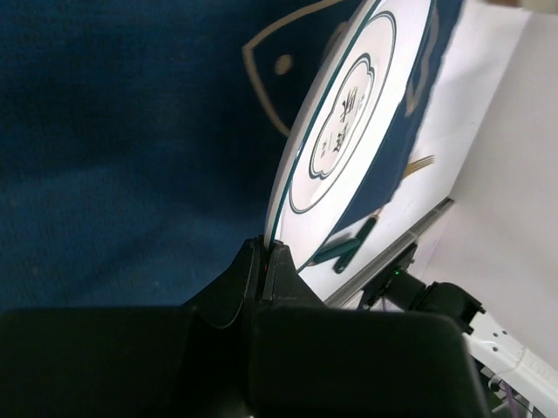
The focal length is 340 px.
I want to know how far pixel (334,270) is from the camera. [centimeters] A rough figure will do. Looking through the camera, pixel (334,270) is about 42 cm away.
how far away is pixel (459,49) from the camera in this shot
[centimeters] A rough figure will do. From the lens, pixel (459,49) is about 38 cm away.
the depth at pixel (536,171) in centimeters? A rough figure will do. Pixel (536,171) lies at roughly 65 cm from the camera.
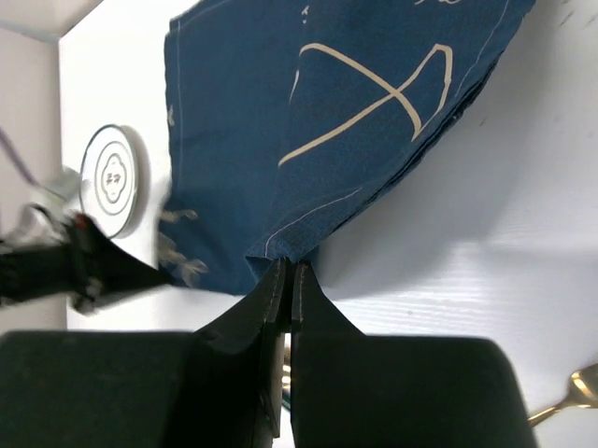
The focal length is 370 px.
I want to know how far pixel (203,152) is from the camera. [centimeters] A rough figure will do. Looking through the camera, pixel (203,152) is about 45 cm away.
how far away is pixel (501,83) from the camera in this shot
[centimeters] A rough figure will do. From the lens, pixel (501,83) is about 27 cm away.
the depth at pixel (551,57) in centimeters? A rough figure will do. Pixel (551,57) lies at roughly 25 cm from the camera.
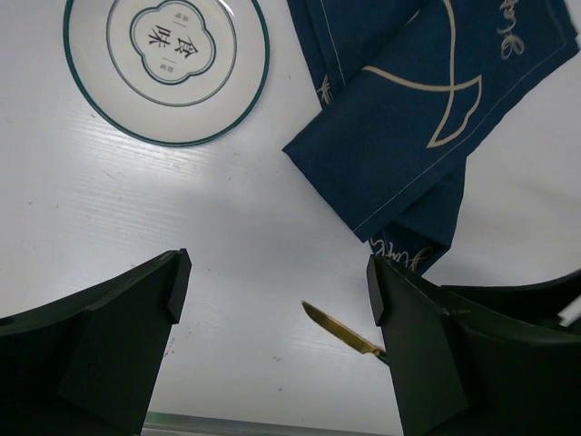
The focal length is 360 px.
I want to know how far pixel (221,120) is from the camera. [centimeters] A rough figure will do. Looking through the camera, pixel (221,120) is about 35 cm away.
how far away is pixel (24,138) from the camera in this shot
[centimeters] A rough figure will do. From the lens, pixel (24,138) is about 33 cm away.
the depth at pixel (31,246) in centimeters? A rough figure will do. Pixel (31,246) lies at roughly 34 cm from the camera.
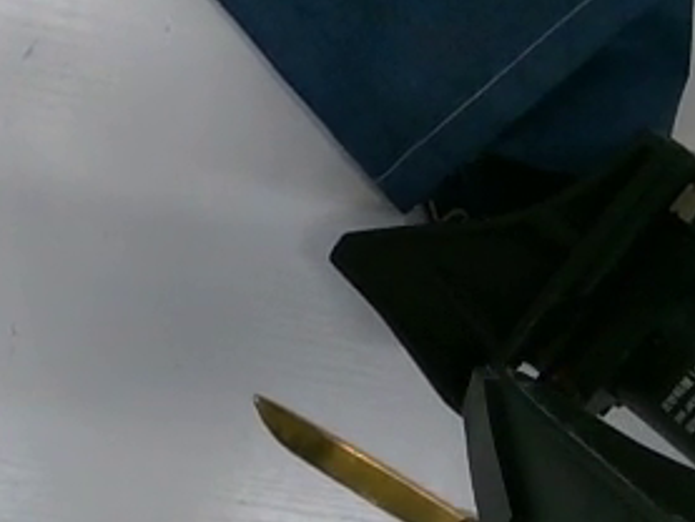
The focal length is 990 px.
I want to know how far pixel (222,324) is from the camera. [centimeters] A rough figure will do. Looking through the camera, pixel (222,324) is about 39 cm away.
how far away is pixel (116,445) from the camera in this shot
[centimeters] A rough figure will do. From the lens, pixel (116,445) is about 38 cm away.
the depth at pixel (447,264) in centimeters? A rough figure will do. Pixel (447,264) lies at roughly 33 cm from the camera.
